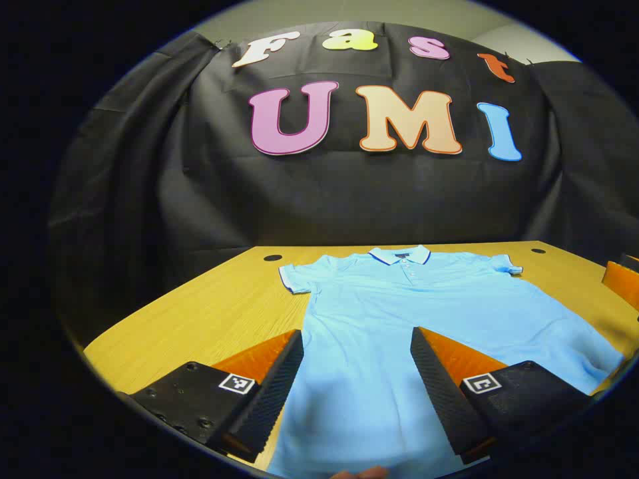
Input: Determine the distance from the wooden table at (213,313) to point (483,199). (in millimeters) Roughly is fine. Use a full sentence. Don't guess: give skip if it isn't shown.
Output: The 3D distance between the wooden table at (213,313) and point (483,199) comes to 796 millimeters.
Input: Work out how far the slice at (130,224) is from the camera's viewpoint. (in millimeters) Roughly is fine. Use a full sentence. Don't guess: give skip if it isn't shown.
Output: skip
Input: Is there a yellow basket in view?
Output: no
